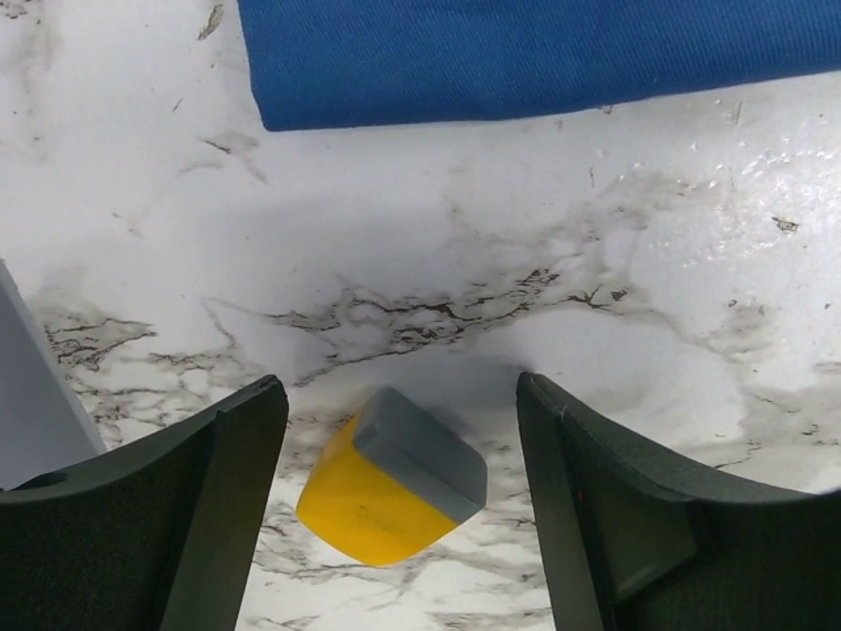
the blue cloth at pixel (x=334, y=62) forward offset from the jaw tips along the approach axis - 3.0 centimeters
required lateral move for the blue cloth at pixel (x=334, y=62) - left
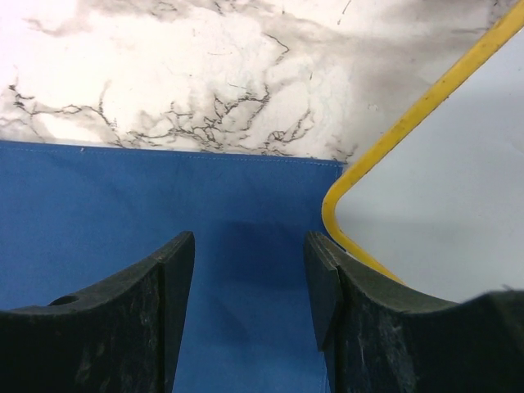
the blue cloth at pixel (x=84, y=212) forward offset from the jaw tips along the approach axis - 2.5 centimeters
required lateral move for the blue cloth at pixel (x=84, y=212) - left
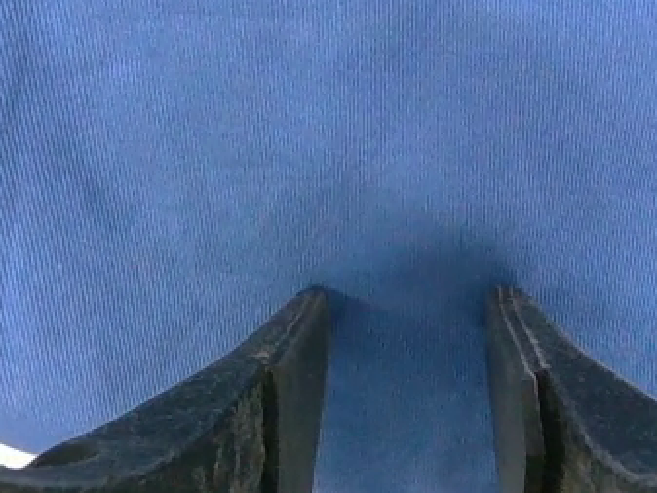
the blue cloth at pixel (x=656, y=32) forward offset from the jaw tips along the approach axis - 3.1 centimeters
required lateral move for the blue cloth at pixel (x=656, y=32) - right
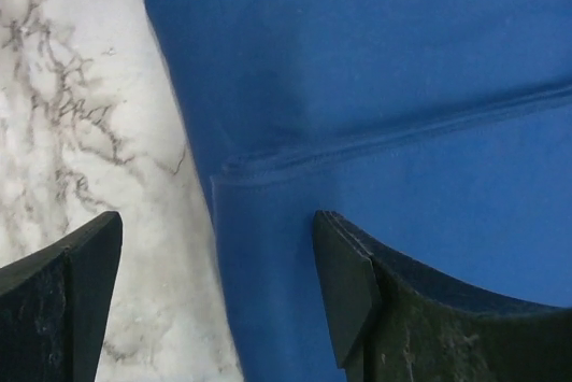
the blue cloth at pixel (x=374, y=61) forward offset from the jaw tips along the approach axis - 6.4 centimeters
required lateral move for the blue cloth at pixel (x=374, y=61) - right
